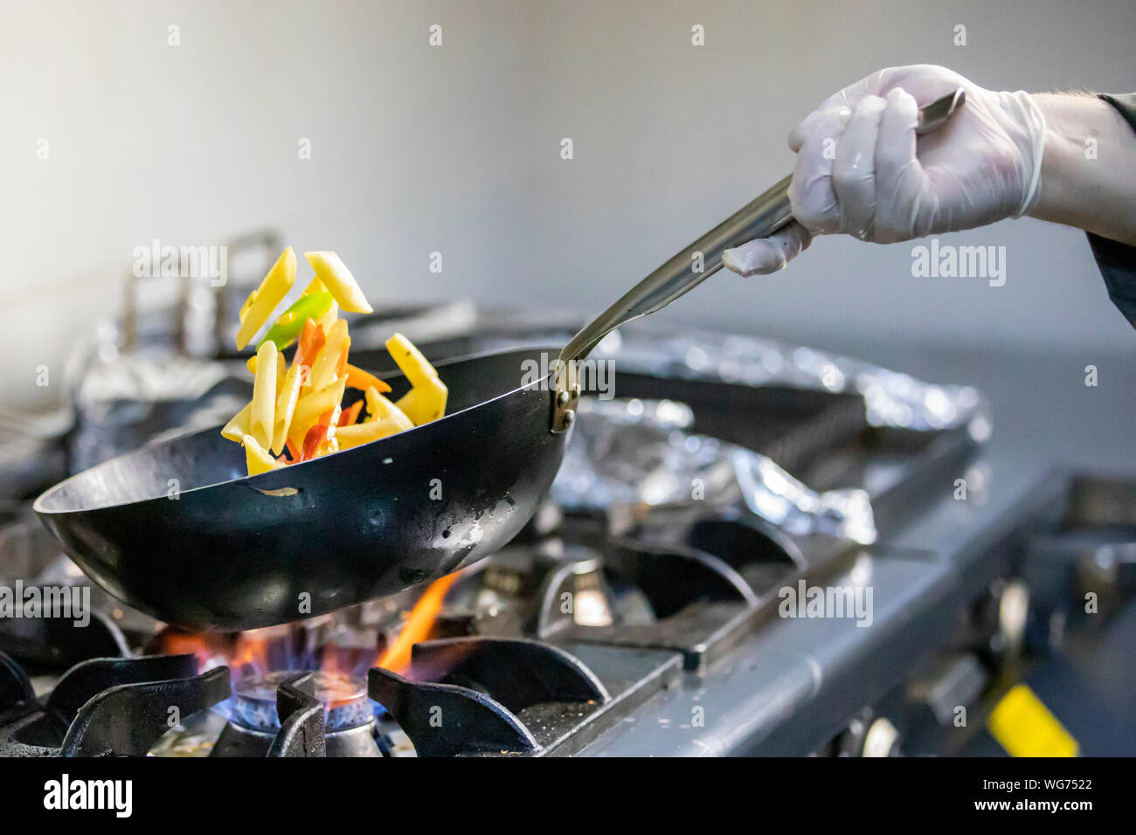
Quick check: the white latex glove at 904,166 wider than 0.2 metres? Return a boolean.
false
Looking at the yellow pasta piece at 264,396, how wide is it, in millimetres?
11 millimetres
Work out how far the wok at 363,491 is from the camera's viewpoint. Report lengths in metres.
0.755 metres
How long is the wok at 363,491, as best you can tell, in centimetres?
45.5 centimetres
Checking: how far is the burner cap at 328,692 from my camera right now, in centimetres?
83.5 centimetres
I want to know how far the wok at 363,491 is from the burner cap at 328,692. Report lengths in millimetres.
135 millimetres
